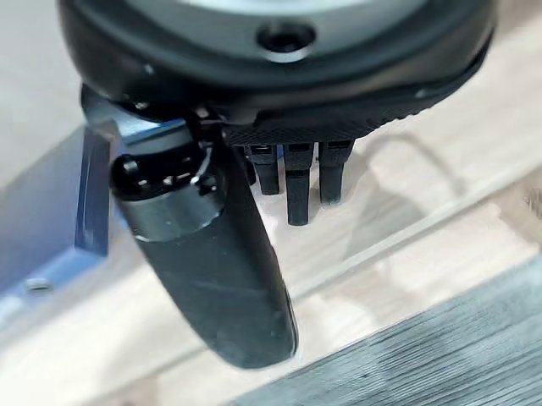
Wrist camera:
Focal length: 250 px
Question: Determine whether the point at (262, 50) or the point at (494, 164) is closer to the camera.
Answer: The point at (262, 50).

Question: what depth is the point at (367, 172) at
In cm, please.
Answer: Approx. 17.4 cm.

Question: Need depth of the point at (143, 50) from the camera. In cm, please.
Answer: Approx. 4.5 cm.

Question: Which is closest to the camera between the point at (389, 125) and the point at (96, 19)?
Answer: The point at (96, 19).

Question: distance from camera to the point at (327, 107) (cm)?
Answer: Approx. 5.4 cm.

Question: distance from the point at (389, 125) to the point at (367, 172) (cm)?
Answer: Approx. 3.7 cm.

